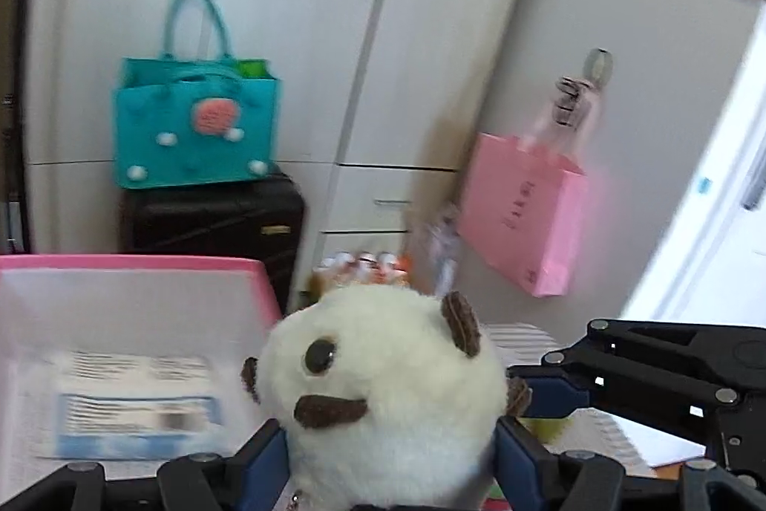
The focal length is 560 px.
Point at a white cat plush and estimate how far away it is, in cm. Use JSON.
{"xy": [385, 388], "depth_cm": 13.4}
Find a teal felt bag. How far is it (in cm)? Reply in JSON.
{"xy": [200, 120], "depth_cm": 86.2}
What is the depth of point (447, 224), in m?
1.406
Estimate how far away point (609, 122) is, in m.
0.976
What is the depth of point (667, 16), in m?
0.818
